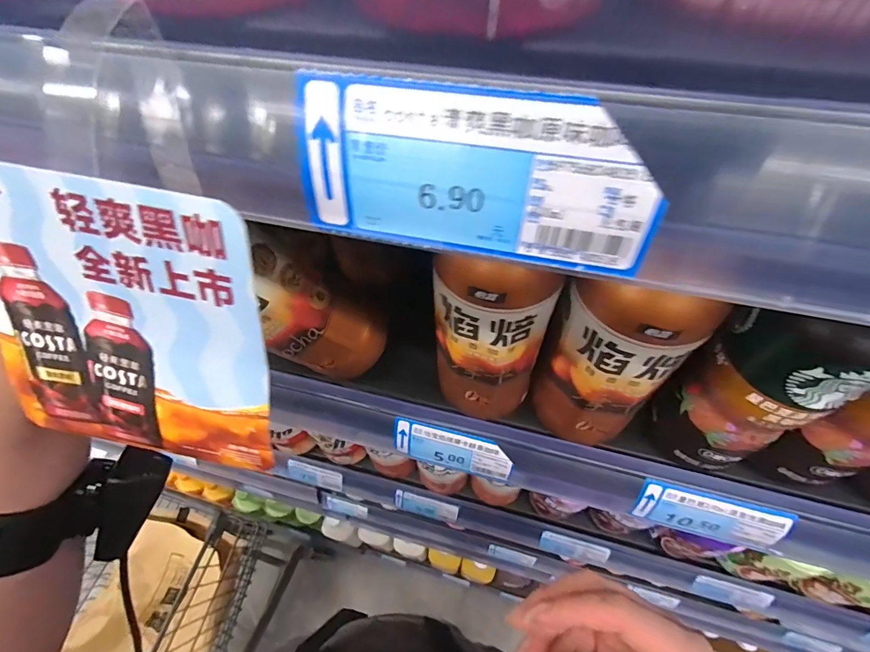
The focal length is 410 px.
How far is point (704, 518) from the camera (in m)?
0.255
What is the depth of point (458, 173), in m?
0.095
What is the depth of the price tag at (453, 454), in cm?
28.6
